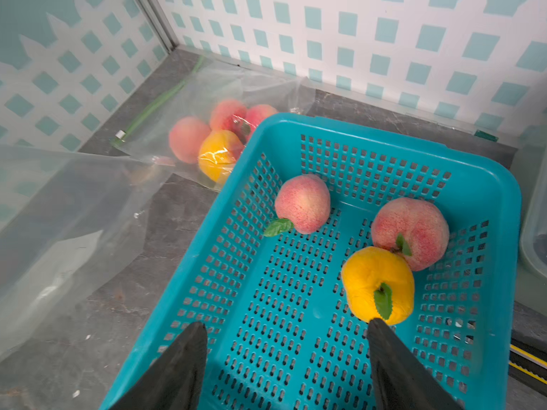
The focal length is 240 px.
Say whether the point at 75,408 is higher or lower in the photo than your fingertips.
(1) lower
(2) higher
1
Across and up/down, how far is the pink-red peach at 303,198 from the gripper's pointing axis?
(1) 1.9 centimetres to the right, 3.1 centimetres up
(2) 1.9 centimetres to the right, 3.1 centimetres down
2
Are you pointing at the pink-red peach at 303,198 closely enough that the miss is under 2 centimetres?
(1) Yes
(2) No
2
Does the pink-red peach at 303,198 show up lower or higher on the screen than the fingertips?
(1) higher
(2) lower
1
